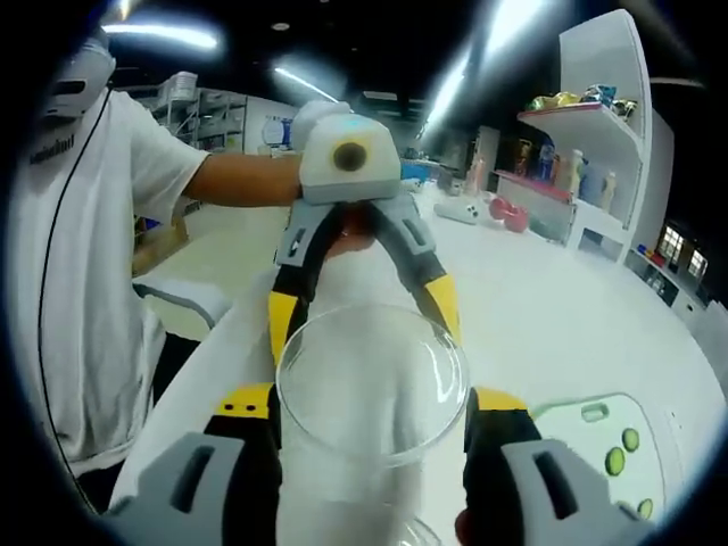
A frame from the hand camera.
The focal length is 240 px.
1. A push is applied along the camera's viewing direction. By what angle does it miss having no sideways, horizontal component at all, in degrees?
around 60 degrees
